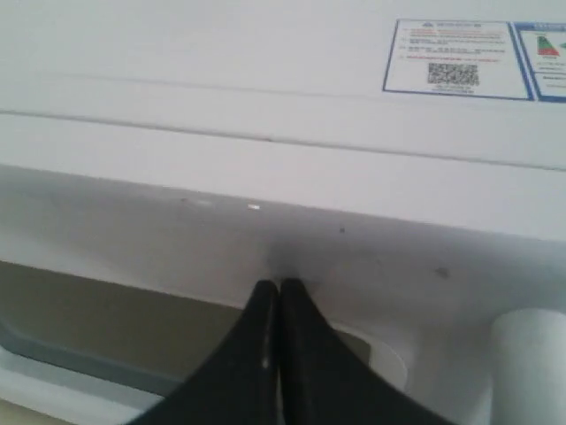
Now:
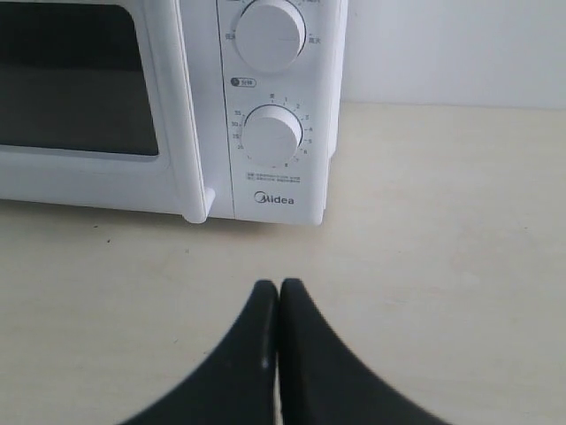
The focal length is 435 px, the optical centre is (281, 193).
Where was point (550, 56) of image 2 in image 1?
out of view
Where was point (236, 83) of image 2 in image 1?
out of view
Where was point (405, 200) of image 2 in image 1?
out of view
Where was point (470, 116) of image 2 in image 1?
out of view
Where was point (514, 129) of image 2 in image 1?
out of view
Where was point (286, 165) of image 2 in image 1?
out of view
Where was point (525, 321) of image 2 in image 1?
out of view
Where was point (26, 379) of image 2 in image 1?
out of view
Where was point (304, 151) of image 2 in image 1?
out of view
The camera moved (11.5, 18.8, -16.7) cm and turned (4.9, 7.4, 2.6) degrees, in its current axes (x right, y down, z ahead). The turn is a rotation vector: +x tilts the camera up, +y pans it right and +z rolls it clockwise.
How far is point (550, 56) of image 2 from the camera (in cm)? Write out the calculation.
Match in image 1: out of view, so can't triangulate
Estimated depth: about 58.5 cm
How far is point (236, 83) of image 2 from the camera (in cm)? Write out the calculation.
Match in image 1: out of view, so can't triangulate
Estimated depth: about 32.2 cm
